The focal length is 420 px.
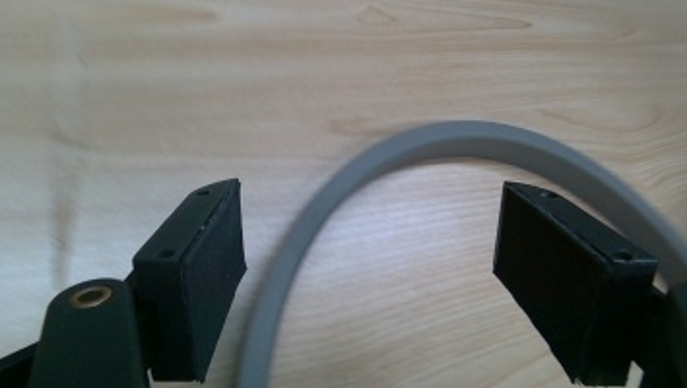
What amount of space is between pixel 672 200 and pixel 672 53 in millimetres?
131

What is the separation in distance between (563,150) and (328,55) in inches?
4.45

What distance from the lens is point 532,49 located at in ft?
0.753

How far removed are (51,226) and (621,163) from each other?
0.810ft

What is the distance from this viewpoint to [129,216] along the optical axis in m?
0.122

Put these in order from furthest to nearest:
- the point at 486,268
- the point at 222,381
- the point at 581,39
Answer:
the point at 581,39 → the point at 486,268 → the point at 222,381

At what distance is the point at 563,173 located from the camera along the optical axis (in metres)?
0.192

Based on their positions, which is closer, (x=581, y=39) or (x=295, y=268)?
(x=295, y=268)

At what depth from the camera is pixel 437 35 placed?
0.205 m

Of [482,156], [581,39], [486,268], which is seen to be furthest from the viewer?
[581,39]

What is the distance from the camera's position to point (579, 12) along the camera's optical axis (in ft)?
0.865

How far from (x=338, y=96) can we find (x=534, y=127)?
0.330 feet

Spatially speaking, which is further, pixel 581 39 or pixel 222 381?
pixel 581 39

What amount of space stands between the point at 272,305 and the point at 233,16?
0.114 meters

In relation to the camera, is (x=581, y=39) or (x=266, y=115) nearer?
(x=266, y=115)

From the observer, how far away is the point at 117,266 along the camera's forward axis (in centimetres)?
11.6

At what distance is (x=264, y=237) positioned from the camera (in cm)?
13.5

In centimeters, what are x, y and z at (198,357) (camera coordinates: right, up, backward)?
(-2.4, -2.7, -7.0)

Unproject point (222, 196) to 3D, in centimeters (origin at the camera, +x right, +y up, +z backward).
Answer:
(-2.5, -0.1, -8.8)

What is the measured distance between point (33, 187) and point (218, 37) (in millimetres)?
82

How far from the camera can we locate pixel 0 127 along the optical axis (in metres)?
0.119

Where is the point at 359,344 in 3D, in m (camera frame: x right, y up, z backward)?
(0.005, -0.047, -0.132)

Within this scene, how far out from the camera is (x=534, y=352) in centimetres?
15.4
